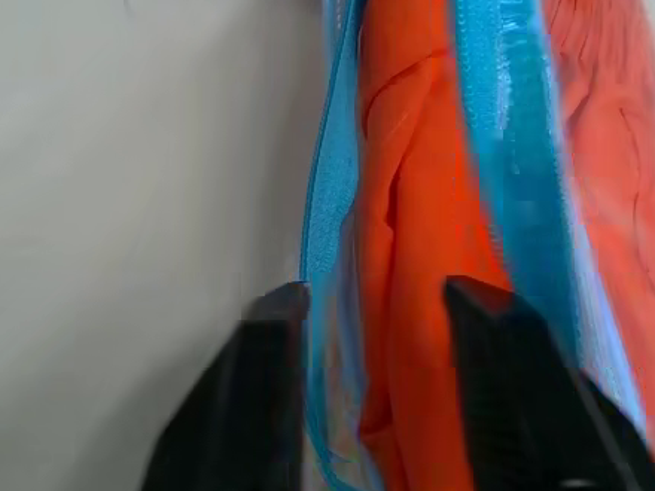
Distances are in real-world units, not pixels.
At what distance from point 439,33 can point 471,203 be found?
0.133 ft

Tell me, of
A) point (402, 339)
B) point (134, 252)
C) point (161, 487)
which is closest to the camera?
point (161, 487)

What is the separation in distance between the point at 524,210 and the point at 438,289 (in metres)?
0.025

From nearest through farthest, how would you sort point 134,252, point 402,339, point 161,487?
point 161,487, point 402,339, point 134,252

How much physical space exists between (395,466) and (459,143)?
0.207 feet

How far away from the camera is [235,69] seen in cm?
19.6

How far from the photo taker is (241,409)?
0.068m

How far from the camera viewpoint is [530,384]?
68 mm

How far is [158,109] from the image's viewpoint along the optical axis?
0.181 meters

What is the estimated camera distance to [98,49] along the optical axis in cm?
18.7

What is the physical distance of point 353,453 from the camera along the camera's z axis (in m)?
0.114

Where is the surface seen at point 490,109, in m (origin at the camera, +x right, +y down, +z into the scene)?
(0.033, -0.028, 0.119)

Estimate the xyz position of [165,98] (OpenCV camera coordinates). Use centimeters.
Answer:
(-5.0, -4.5, 18.3)

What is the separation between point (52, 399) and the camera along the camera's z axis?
0.131 m

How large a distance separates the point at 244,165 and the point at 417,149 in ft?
0.241

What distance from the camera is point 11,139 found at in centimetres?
16.3

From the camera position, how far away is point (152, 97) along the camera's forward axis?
0.599 feet

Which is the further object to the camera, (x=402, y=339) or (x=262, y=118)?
(x=262, y=118)

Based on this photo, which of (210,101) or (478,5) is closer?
(478,5)

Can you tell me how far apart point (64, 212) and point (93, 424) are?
58 millimetres

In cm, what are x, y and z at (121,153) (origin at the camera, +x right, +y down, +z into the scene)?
(-5.9, -2.6, 17.0)

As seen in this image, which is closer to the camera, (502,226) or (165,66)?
(502,226)

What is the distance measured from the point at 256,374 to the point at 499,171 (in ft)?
0.222
